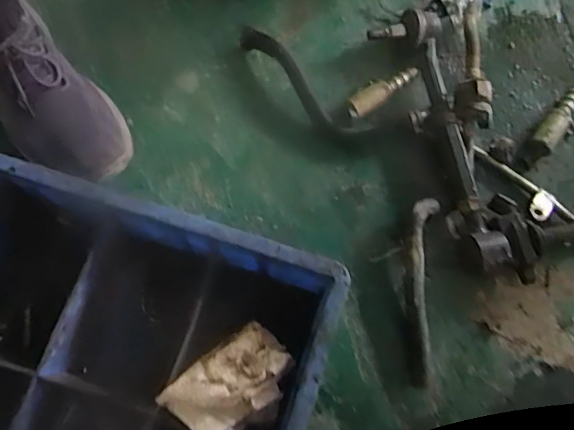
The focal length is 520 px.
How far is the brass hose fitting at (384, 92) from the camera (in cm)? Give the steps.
Edge pixels: (347, 113), (417, 68)
True size ≈ 9.1 cm
Size in the image = √((417 - 347)² + (113 - 68)²) = 83 px
Depth = focal length × true size / size in the image = 520 × 9.1 / 83 = 57.0 cm
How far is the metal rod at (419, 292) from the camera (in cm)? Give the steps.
Edge pixels: (423, 199), (414, 385)
True size ≈ 18.0 cm
Size in the image = √((423 - 414)² + (385 - 199)²) = 186 px
Depth = focal length × true size / size in the image = 520 × 18.0 / 186 = 50.3 cm
